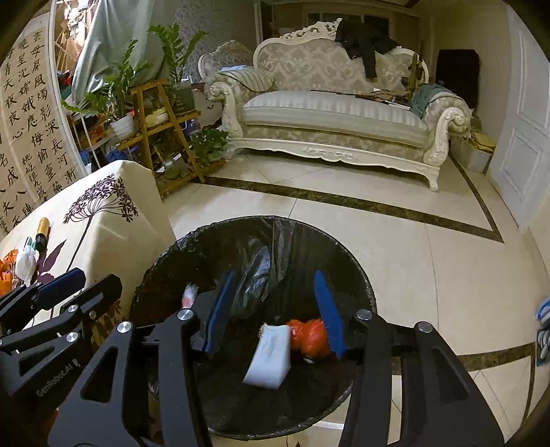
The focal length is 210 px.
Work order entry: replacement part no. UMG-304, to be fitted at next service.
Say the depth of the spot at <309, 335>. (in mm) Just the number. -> 213
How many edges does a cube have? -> Twelve edges
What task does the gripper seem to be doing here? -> It seems to be picking items out of, or dropping them into, a round black container.
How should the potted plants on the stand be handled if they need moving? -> Lift each one by its pot with steady support and keep it upright, so the leaves and soil aren't disturbed.
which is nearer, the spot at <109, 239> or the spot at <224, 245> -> spot at <109, 239>
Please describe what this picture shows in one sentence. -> A black gripper with blue-marked fingers is held over a round dark bin with a few items in it, in a tiled room with an ornate cream sofa, potted plants and a cloth-covered table.
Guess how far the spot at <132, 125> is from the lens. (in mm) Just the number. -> 916
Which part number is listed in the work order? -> UMG-304
